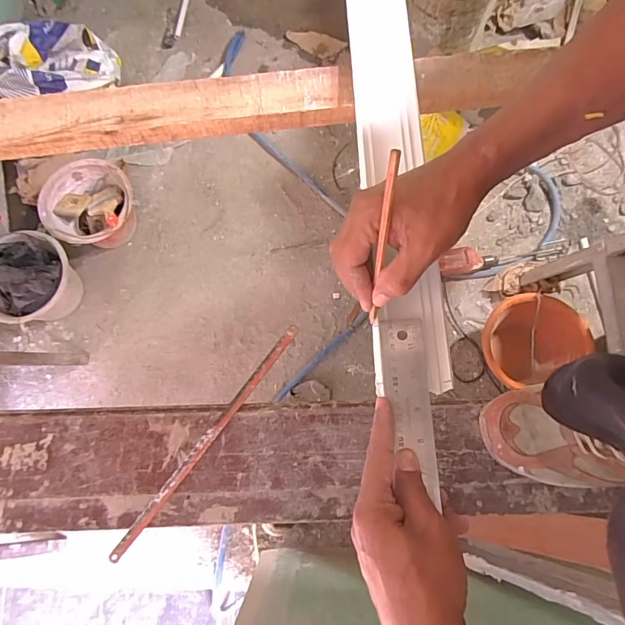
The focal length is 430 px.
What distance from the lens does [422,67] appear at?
1.602 ft

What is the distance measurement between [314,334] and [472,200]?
94.7 cm

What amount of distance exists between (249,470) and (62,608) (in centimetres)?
116.5

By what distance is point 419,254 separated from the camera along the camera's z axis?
12.78 inches

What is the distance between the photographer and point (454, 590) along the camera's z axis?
27.1cm

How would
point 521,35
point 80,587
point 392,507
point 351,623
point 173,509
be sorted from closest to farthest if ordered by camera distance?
point 392,507 < point 173,509 < point 351,623 < point 80,587 < point 521,35

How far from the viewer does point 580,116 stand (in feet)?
0.99

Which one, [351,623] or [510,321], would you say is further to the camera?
[510,321]

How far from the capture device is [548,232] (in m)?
1.31

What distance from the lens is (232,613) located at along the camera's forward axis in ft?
3.94

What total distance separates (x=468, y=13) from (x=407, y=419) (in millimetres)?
1366

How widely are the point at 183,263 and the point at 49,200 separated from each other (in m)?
0.41

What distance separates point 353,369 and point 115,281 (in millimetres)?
753

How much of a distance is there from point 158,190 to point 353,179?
62.2 cm

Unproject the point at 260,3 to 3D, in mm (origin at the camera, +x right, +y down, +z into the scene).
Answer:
(-194, -1151, 1606)

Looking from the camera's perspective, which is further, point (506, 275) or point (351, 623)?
point (506, 275)

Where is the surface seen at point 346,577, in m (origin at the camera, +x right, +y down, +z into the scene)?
(0.069, 0.545, 0.886)

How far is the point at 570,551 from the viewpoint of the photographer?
0.70 meters

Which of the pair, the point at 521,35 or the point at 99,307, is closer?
the point at 99,307

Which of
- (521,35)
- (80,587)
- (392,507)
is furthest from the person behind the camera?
(521,35)

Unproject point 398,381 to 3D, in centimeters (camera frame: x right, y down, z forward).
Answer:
(7.4, 6.0, 37.3)

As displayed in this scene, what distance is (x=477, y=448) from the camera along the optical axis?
1.596ft

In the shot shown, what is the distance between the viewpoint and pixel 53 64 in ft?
4.15
